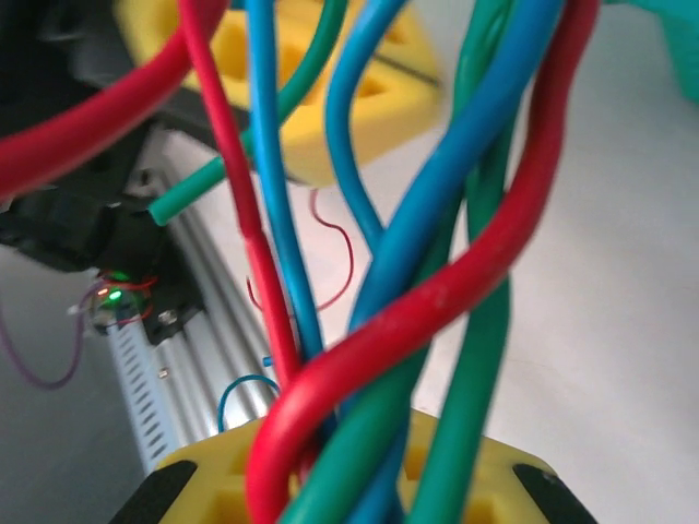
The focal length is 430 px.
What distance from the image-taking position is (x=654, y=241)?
0.792ft

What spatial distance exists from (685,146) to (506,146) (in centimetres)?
26.2

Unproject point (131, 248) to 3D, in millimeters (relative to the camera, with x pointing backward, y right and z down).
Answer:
(-396, -200, -13)

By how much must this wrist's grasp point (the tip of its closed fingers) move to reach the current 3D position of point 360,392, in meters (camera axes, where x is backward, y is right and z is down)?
(0.034, 0.001, -0.016)

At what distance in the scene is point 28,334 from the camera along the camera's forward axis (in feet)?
1.554

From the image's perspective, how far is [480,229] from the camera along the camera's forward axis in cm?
6.1

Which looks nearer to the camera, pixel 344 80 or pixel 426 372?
pixel 344 80

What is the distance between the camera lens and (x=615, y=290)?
24.3 centimetres

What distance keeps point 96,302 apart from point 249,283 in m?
0.199

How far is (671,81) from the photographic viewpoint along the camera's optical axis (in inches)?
10.42

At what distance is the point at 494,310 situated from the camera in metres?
0.062

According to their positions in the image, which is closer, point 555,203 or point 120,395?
point 555,203

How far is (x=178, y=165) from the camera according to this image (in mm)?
486

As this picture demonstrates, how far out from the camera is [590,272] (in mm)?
252

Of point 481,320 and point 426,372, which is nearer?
point 481,320

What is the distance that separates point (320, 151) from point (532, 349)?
21.3 centimetres

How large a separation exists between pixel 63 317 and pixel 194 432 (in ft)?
0.859

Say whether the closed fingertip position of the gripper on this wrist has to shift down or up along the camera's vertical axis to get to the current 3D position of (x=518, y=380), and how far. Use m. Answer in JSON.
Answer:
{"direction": "down", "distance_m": 0.036}

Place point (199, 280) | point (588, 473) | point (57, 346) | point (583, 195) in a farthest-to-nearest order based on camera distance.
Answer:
point (57, 346)
point (199, 280)
point (583, 195)
point (588, 473)

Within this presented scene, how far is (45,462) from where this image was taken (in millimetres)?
392

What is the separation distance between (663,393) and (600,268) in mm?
73

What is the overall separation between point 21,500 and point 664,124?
0.559m

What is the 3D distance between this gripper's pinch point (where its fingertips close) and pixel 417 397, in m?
0.196

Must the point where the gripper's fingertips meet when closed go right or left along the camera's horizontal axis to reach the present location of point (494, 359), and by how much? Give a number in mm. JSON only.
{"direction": "right", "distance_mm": 20}

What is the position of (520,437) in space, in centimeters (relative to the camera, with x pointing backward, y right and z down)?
(-24.2, 9.8, 9.9)

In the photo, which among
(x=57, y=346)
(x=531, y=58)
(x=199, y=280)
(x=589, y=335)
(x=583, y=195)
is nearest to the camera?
(x=531, y=58)

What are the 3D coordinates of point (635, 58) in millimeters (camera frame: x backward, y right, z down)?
(-280, 189, -134)
